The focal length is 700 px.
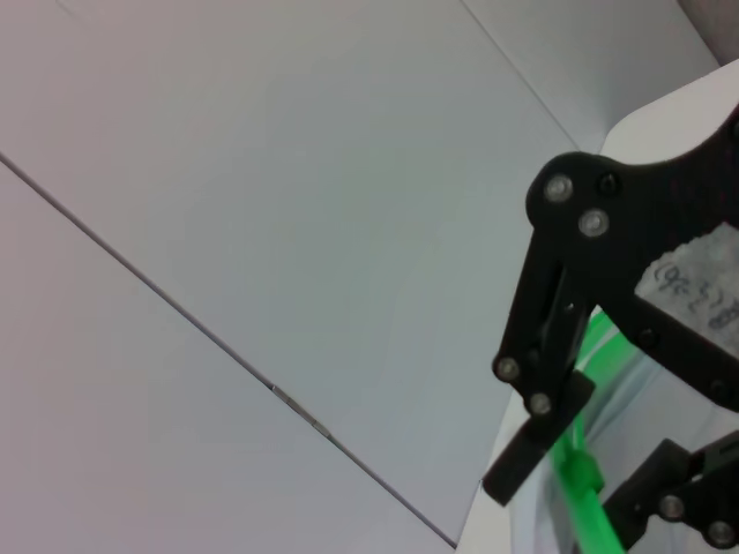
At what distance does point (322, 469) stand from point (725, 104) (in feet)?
1.417

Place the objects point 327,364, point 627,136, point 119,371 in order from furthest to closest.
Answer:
point 627,136 > point 327,364 > point 119,371

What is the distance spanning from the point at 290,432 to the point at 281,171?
156mm

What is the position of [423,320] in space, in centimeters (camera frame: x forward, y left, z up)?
(46.8, -4.1, -2.7)

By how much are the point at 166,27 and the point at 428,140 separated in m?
0.196

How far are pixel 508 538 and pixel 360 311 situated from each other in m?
0.159

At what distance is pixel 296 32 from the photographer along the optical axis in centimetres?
46.0

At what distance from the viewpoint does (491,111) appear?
55.9cm

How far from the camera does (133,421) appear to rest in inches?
13.51

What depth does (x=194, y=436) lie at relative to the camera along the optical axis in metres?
0.358

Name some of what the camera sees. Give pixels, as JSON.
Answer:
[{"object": "small green slider", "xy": [581, 473]}, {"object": "translucent grey-blue green document bag", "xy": [648, 434]}]

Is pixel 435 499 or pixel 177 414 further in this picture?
pixel 435 499

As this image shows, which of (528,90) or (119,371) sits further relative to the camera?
(528,90)

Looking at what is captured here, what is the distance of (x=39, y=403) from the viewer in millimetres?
322

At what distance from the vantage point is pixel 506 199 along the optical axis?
0.550 metres

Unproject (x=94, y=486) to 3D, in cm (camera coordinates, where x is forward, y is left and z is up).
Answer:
(32.6, 12.3, -9.5)

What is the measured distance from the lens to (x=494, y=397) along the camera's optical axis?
493 millimetres

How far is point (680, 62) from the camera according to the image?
74.6 centimetres
